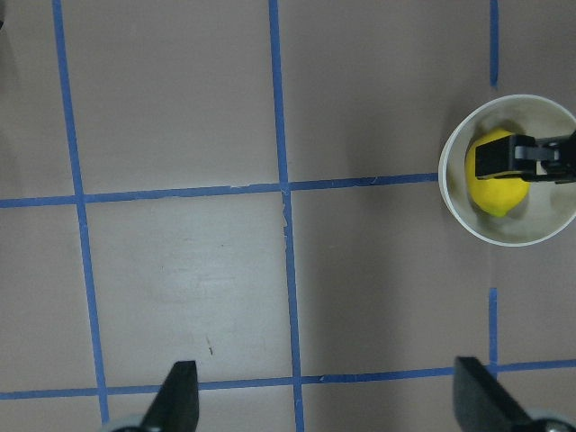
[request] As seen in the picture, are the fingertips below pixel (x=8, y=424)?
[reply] no
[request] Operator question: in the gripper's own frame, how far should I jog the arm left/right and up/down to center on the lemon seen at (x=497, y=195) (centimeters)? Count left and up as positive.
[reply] (-19.8, 4.9)
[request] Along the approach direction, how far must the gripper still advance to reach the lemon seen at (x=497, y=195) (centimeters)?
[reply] 27.8
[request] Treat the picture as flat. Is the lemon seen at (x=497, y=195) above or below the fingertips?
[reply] above
